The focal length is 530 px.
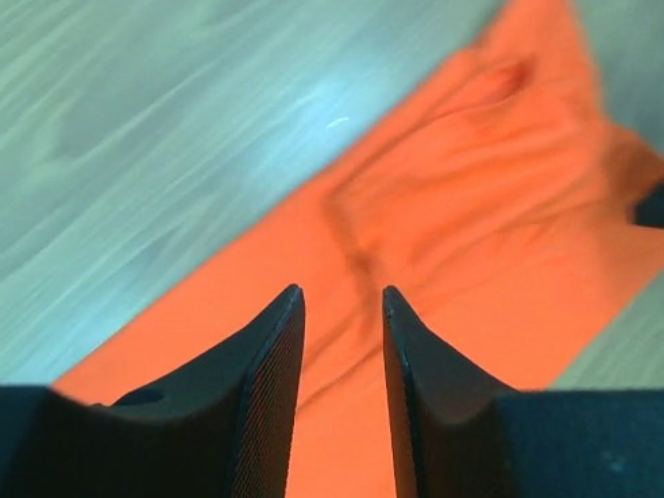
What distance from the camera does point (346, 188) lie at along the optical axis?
1.013 feet

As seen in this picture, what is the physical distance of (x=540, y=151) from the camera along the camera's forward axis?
0.31 metres

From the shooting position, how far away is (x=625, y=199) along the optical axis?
1.137 feet

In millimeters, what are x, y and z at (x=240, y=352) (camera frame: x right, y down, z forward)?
(-16, 19, 97)

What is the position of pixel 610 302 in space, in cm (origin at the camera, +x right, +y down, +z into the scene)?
(19.0, 3.7, 35.0)

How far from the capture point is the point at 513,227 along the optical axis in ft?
1.08

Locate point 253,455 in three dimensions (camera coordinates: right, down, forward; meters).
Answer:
(-0.012, 0.031, 0.080)

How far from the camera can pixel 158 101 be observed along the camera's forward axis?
293 mm

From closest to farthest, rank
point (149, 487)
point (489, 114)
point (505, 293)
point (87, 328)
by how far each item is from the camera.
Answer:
point (149, 487), point (87, 328), point (489, 114), point (505, 293)

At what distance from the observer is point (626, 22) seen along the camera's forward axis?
0.36 m

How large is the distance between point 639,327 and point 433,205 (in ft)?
0.59

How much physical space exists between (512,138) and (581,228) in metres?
0.08

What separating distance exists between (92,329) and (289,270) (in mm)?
108

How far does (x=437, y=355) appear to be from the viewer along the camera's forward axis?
93 millimetres

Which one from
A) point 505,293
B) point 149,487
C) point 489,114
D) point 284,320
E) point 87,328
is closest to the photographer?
point 149,487

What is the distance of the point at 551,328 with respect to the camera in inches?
13.39

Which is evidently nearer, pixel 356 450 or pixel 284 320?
pixel 284 320

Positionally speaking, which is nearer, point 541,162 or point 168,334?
point 168,334

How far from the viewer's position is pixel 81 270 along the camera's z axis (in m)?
0.29

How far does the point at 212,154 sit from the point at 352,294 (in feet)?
0.37

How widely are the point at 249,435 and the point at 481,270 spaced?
0.27m

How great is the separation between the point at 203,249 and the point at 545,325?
22.1 cm

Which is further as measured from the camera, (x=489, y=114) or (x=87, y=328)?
(x=489, y=114)
